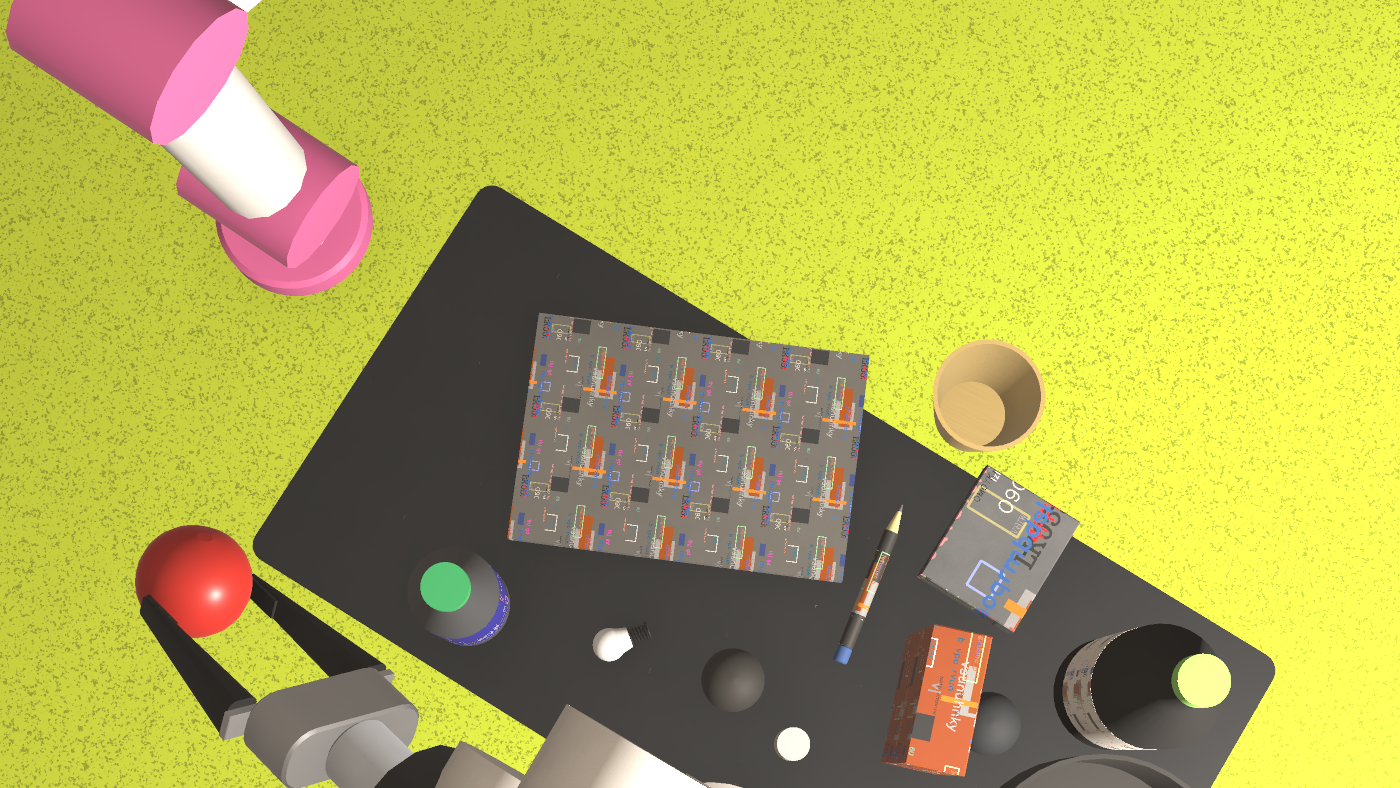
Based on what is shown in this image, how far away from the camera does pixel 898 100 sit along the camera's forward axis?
172.5 centimetres

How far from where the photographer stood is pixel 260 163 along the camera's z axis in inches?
56.36

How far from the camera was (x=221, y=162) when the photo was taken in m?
1.39

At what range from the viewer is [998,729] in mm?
1616

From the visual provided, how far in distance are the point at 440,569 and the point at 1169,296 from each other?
22.04 inches

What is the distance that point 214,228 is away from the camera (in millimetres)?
1705

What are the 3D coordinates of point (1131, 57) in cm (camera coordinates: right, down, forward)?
(30.7, -23.9, 173.1)

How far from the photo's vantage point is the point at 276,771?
4.431ft

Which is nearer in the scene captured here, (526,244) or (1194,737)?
(1194,737)

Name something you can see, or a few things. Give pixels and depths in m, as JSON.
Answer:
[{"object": "ball", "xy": [995, 725], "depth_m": 1.616}, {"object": "pen", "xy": [868, 590], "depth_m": 1.661}]

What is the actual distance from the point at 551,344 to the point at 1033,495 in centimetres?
34.6

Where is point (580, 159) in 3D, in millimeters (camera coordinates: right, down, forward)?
(-84, -165, 1716)

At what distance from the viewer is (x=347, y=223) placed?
167.1cm

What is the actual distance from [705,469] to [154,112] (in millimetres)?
589

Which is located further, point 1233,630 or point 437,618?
point 1233,630

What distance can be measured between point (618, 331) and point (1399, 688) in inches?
23.17

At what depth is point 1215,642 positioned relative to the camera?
1.67m
